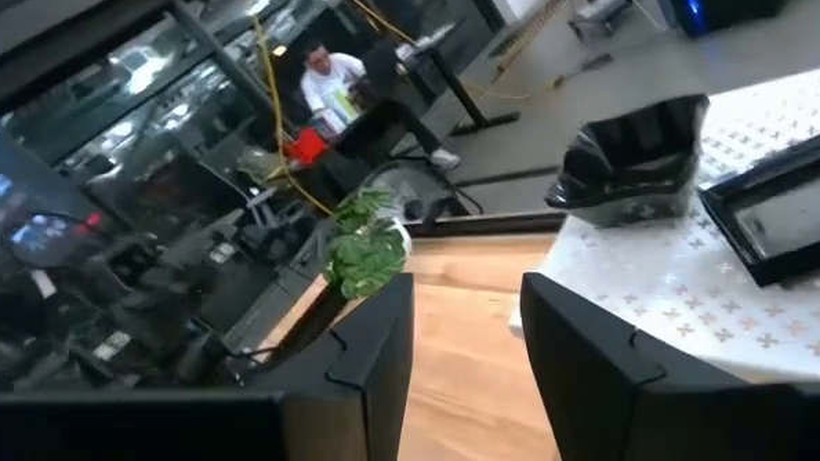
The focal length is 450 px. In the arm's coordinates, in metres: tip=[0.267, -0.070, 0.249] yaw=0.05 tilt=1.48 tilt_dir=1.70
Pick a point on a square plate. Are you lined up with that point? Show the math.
Square plate: pixel (795, 213)
Where the gripper would land if lowered vertically: below the picture
Error right in the picture ≈ 0.103 m
Error up in the picture ≈ 0.089 m
Picture right, in the arm's axes = (cos(yaw), sin(yaw)) = (cos(0.05), sin(0.05)) = (0.999, 0.050)
Picture up, in the arm's axes = (-sin(yaw), cos(yaw)) = (-0.050, 0.999)
Move = error right · picture right + error up · picture up = 0.103 · (0.999, 0.050) + 0.089 · (-0.050, 0.999) = (0.098, 0.094) m
Target = tip + move = (0.267, -0.070) + (0.098, 0.094) = (0.365, 0.024) m
Distance to move = √(0.098² + 0.094²) = 0.136 m
Lined up (within 0.02 m)? 0.136 ≥ 0.02, so no
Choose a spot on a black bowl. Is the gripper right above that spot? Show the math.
Black bowl: pixel (630, 158)
Where the gripper would land if lowered vertically: below the picture
Error right in the picture ≈ 0.070 m
Error up in the picture ≈ 0.205 m
Picture right, in the arm's axes = (cos(yaw), sin(yaw)) = (cos(0.05), sin(0.05)) = (0.999, 0.050)
Picture up, in the arm's axes = (-sin(yaw), cos(yaw)) = (-0.050, 0.999)
Move = error right · picture right + error up · picture up = 0.070 · (0.999, 0.050) + 0.205 · (-0.050, 0.999) = (0.060, 0.208) m
Target = tip + move = (0.267, -0.070) + (0.060, 0.208) = (0.327, 0.138) m
Distance to move = √(0.060² + 0.208²) = 0.216 m
Lined up (within 0.02 m)? 0.216 ≥ 0.02, so no
